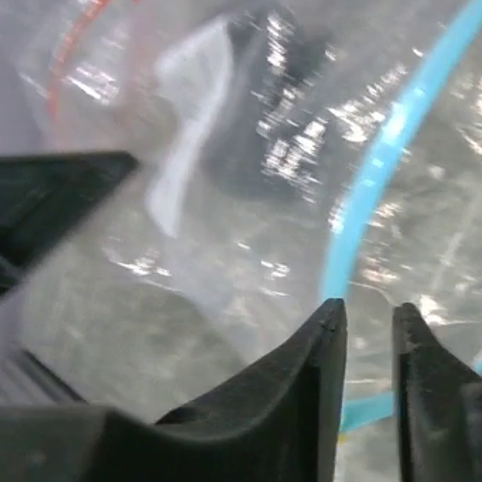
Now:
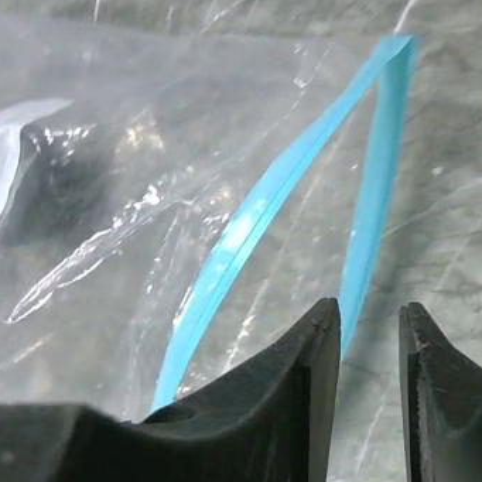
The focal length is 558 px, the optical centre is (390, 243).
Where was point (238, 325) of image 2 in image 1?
[429, 278]
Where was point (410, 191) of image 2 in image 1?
out of view
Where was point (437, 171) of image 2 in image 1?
out of view
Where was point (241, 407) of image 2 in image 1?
on the gripper
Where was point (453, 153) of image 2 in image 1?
out of view
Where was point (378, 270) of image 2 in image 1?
out of view
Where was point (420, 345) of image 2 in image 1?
on the gripper
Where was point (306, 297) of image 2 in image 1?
out of view
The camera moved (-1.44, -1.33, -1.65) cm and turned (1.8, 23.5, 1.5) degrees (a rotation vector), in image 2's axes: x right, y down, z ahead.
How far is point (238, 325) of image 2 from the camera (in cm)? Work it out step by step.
Match in image 1: (429, 278)
Lens distortion: small
Without the rotation = (429, 278) rotated by (-1.8, -23.5, -1.5) degrees = (193, 301)
Shift in x = 193 - 238 = -45 px
Pixels from centre = 193 - 390 = -197 px
Depth = (focal length * move right - pixels from centre * move ahead) / shift = (558 * (-1.44) - (-197) * (-1.65)) / (-45) = (-803.52 - 325.05) / (-45) = -1128.57 / (-45) = 25.1 cm
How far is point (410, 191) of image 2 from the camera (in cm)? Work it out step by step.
Match in image 1: out of view, so can't triangulate
Depth by eye ~ 24.2 cm
